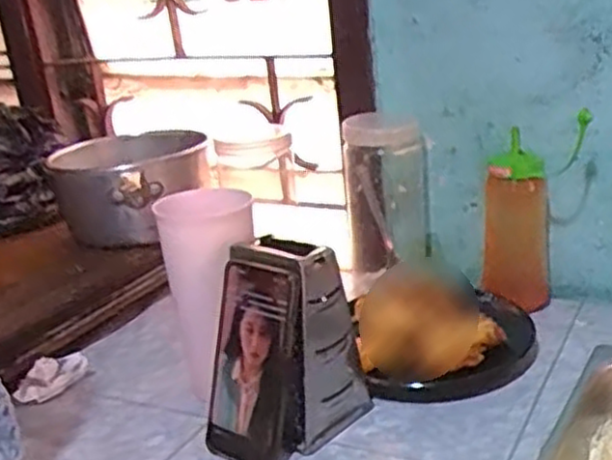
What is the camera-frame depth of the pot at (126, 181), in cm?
93.3
